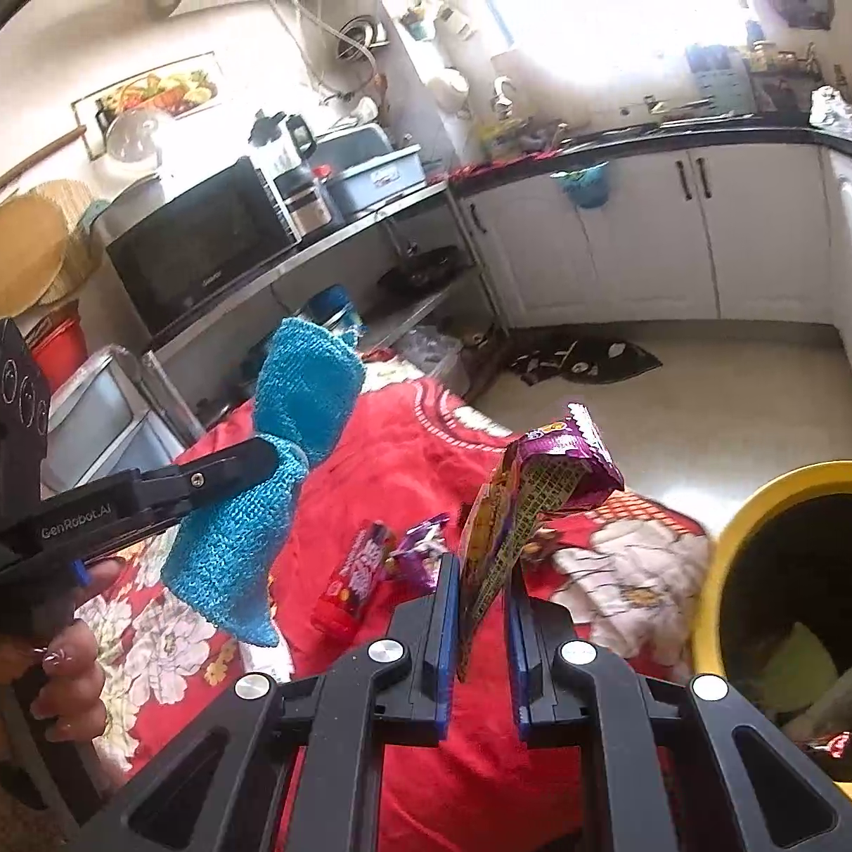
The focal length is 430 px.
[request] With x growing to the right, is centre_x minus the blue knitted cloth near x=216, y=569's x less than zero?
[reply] No.
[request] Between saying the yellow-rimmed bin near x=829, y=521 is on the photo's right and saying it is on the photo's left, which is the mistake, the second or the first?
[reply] The second.
